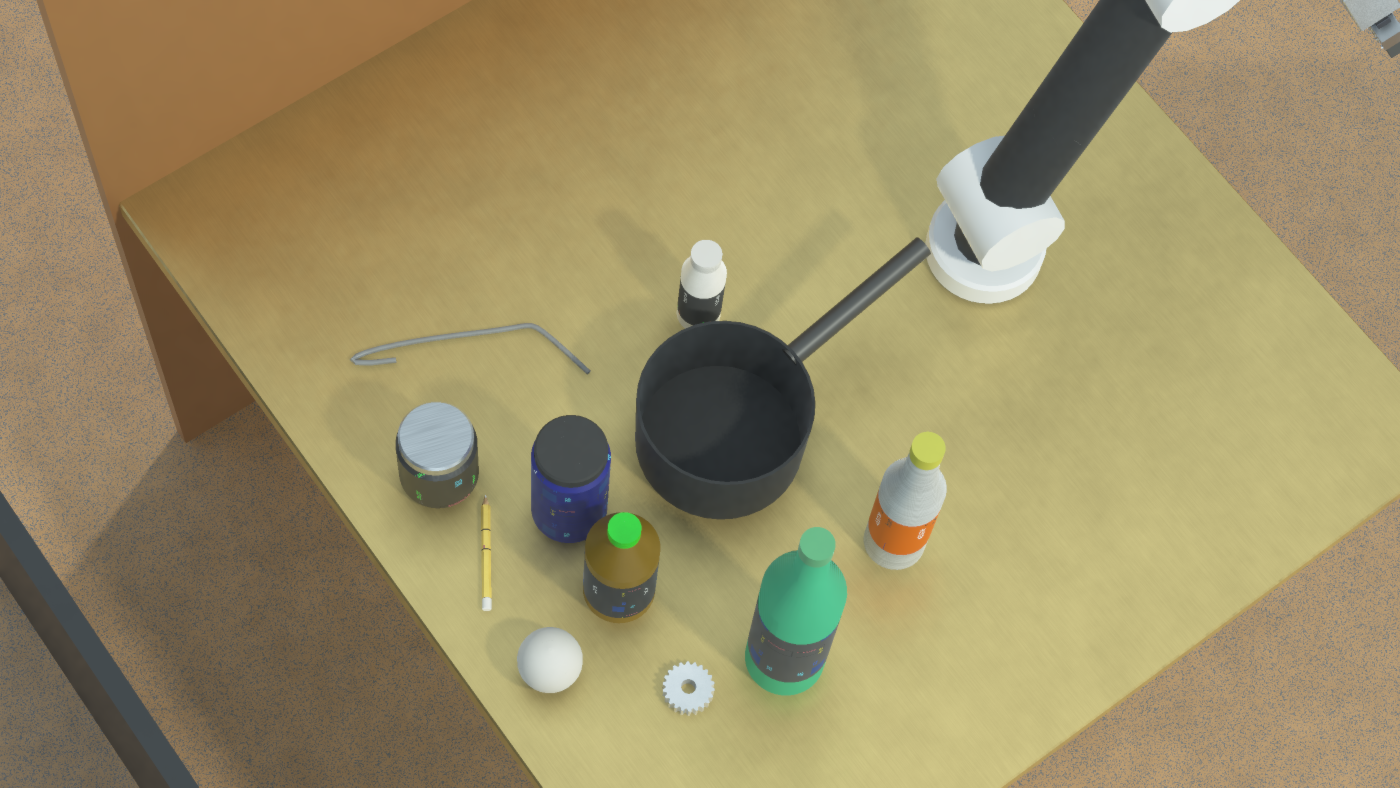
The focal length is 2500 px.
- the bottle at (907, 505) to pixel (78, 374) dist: 1.27 meters
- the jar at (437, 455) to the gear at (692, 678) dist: 0.32 meters
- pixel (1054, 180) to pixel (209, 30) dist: 0.81 meters
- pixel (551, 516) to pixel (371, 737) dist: 0.70 meters
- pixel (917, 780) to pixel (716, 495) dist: 0.32 meters
